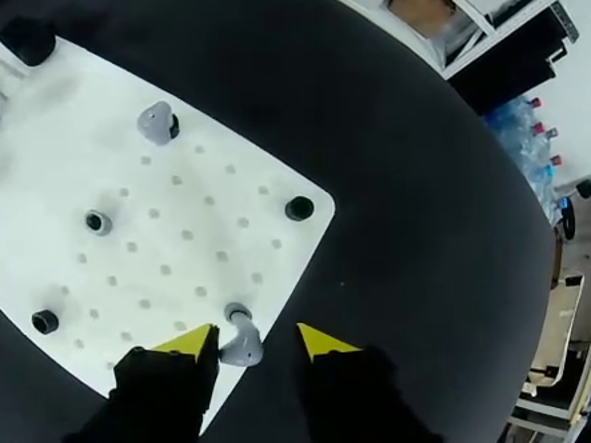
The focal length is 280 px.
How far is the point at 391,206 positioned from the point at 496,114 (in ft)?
5.496

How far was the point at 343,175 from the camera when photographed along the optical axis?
170 millimetres

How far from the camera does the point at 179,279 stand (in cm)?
12.4

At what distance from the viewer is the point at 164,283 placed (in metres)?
0.121

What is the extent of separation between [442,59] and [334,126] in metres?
1.578

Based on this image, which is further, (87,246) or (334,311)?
(334,311)

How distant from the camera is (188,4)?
155 millimetres

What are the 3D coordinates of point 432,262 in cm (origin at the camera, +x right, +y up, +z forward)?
(10.0, -2.9, 18.6)

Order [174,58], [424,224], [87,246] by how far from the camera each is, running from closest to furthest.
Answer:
[87,246]
[174,58]
[424,224]

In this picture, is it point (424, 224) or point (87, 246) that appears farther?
point (424, 224)

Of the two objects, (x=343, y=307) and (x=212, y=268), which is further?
(x=343, y=307)

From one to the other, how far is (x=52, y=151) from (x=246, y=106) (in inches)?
4.58

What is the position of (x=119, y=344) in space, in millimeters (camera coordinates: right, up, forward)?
(-84, -61, 108)

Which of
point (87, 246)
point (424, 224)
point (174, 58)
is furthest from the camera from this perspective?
point (424, 224)

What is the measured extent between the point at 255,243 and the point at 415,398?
0.553ft

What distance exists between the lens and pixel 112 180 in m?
0.118

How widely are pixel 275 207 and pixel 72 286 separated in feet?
0.371

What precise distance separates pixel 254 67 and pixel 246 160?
71 millimetres

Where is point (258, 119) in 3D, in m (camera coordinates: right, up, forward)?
(-0.021, 0.060, 0.157)

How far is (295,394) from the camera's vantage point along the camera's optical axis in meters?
0.141

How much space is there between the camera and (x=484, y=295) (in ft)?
0.676

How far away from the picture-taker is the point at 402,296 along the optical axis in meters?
0.173

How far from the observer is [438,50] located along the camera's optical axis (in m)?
1.239
